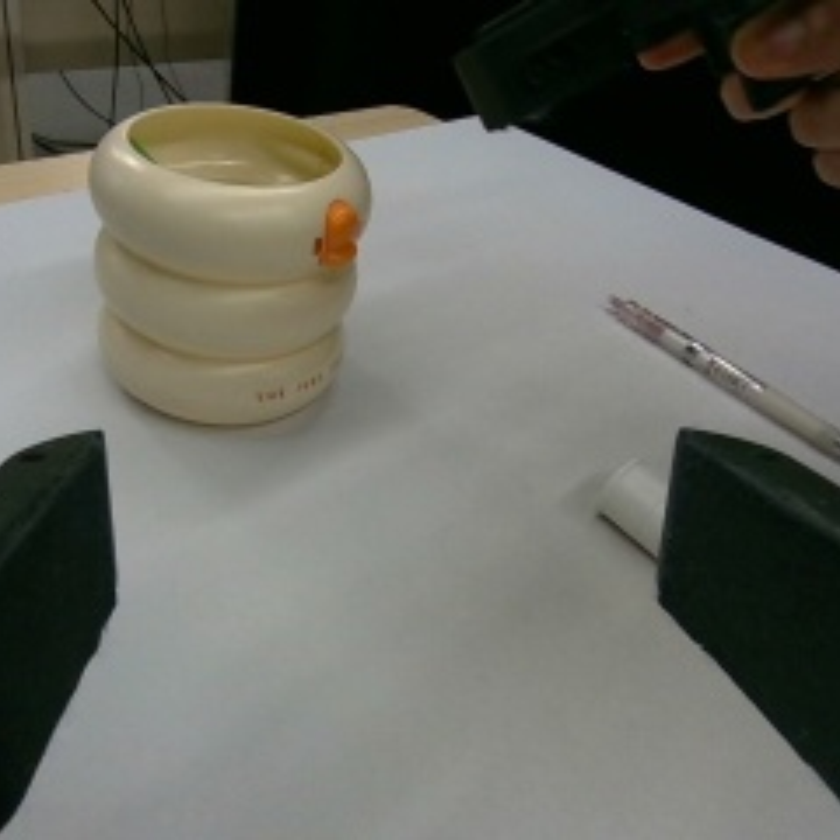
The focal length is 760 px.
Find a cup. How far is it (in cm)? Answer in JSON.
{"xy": [229, 260], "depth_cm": 25.1}
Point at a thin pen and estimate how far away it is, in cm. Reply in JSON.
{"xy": [736, 379], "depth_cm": 37.7}
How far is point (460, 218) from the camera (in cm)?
49.7
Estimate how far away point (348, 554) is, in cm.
26.3
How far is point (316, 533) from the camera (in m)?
0.268
